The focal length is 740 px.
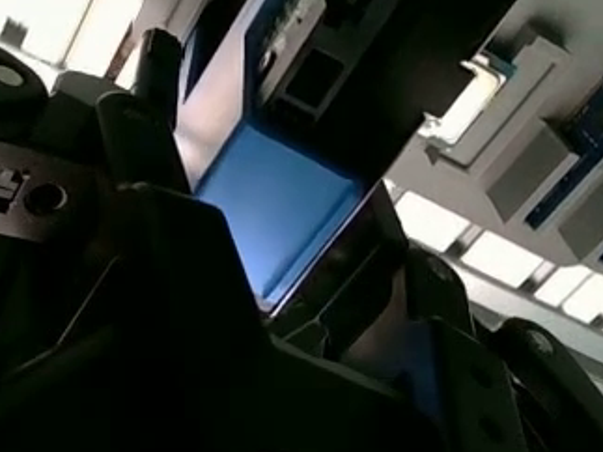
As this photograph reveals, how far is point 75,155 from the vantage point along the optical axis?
4.16 inches

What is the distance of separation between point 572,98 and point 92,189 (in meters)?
0.218

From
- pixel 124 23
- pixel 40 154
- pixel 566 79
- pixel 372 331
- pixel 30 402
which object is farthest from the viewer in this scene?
pixel 566 79

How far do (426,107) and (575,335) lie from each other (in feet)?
0.903

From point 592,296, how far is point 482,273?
0.166ft

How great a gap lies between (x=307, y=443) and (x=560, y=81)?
0.234 metres

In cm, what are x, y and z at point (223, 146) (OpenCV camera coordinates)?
(-1.2, -1.2, 11.0)

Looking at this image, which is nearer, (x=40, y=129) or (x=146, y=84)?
(x=40, y=129)

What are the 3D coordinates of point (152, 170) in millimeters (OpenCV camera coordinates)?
(-21, -8, 103)

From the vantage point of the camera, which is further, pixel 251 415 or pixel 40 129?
pixel 40 129

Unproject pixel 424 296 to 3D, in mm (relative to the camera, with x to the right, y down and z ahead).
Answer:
(19, 11, 120)

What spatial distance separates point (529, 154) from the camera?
0.281 meters

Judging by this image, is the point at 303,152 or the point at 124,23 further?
the point at 124,23

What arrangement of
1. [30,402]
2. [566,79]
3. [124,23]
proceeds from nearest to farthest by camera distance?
[30,402], [124,23], [566,79]

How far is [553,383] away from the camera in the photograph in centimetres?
11.9

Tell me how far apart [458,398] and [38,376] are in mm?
50

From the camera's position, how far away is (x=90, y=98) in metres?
0.117

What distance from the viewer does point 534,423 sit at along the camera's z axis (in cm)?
11.7

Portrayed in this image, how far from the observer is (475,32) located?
0.104 metres

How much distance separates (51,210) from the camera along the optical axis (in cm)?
10.6

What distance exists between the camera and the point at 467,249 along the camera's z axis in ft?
1.065

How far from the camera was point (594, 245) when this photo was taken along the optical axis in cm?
28.9
